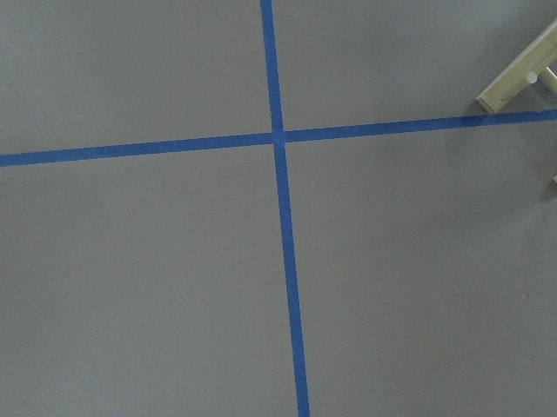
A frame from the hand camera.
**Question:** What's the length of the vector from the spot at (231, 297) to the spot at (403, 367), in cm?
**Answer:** 17.8

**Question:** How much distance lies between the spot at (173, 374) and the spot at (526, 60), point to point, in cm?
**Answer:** 42.3

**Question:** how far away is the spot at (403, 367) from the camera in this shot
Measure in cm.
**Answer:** 38.8

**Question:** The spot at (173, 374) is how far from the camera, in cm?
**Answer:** 38.0

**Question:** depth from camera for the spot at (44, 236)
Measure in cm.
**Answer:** 37.7

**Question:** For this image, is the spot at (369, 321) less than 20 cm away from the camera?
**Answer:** nope

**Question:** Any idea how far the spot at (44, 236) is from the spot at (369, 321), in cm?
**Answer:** 31.7

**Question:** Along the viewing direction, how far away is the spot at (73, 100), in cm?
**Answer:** 38.1

